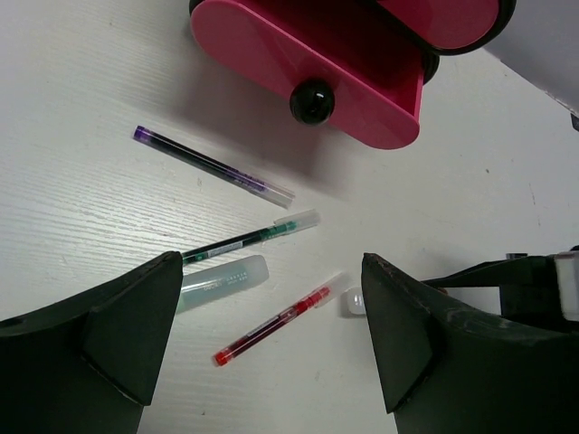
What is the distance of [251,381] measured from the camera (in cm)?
27.6

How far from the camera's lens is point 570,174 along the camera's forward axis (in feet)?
2.018

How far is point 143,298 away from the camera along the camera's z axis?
0.111 m

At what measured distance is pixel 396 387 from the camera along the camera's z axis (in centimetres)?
10.2

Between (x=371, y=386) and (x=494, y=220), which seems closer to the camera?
(x=371, y=386)

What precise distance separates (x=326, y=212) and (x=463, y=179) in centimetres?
23.2

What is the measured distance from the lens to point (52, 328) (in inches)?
2.75

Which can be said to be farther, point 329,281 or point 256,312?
point 329,281

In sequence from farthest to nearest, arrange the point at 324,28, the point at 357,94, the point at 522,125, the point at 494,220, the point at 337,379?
1. the point at 522,125
2. the point at 494,220
3. the point at 337,379
4. the point at 324,28
5. the point at 357,94

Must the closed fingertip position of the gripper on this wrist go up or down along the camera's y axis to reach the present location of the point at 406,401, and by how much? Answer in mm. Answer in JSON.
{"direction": "down", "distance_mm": 32}

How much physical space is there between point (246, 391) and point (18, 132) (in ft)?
0.808

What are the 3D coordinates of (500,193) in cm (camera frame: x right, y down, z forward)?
(30.7, -3.7, 49.6)

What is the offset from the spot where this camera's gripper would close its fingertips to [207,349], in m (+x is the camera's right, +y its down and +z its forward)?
(-0.051, 0.080, 0.116)

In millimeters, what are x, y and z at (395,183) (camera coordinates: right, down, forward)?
(127, -41, 399)

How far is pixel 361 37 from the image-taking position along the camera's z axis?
0.961 ft

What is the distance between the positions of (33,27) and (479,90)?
1.807 feet

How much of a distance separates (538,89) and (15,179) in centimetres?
77.7

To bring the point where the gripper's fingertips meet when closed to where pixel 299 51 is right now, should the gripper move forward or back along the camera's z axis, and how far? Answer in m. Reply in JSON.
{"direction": "forward", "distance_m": 0.070}

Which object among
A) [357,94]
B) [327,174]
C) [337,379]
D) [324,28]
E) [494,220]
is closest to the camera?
[357,94]

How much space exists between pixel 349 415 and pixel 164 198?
244mm

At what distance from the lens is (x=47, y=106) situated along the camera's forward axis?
0.250m

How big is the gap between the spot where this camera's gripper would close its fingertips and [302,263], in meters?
0.173

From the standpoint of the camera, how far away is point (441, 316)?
3.14 inches

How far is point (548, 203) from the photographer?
0.555m

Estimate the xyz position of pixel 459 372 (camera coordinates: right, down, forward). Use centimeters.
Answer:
(3.3, 2.8, 6.6)

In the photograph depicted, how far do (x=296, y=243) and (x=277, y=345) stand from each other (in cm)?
8.9

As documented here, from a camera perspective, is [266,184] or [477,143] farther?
[477,143]
